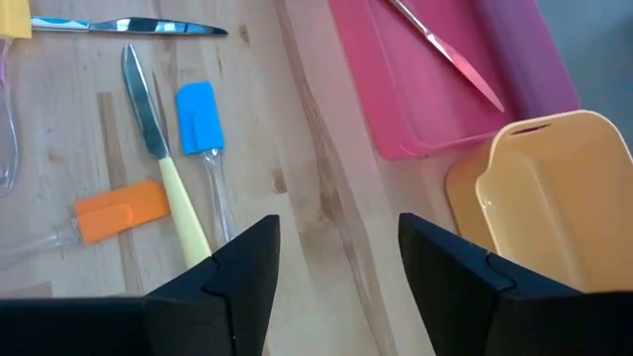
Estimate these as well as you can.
Is the yellow-handled knife at (166, 183) located on the left relative to the gripper in this image?

Yes.

Which way should you move, and how far in each direction, so you point directly at the blue spatula at (199, 118)? [mm]

left by 105, up by 8

Does the orange spatula at (122, 210) lie closer than 120 millimeters to the tips of the claw?

No.

How much does the wrist need to advance for the fingertips to be even with the yellow-handled knife at (166, 183)? [mm] Leave out the unit.

131

How far should the end effector advance along its axis to be level with the blue spatula at (199, 118)? [mm] Leave out the unit.

165

